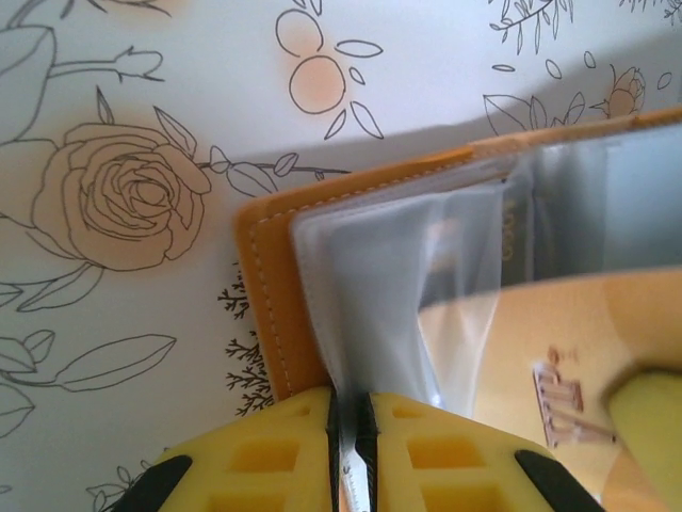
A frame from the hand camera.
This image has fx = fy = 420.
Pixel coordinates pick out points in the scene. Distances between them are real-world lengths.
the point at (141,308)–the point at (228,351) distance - 1.9cm
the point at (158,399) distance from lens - 8.2cm
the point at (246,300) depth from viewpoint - 8.7cm
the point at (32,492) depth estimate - 7.5cm
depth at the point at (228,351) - 8.7cm
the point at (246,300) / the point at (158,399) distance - 2.6cm
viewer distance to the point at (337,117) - 8.8cm
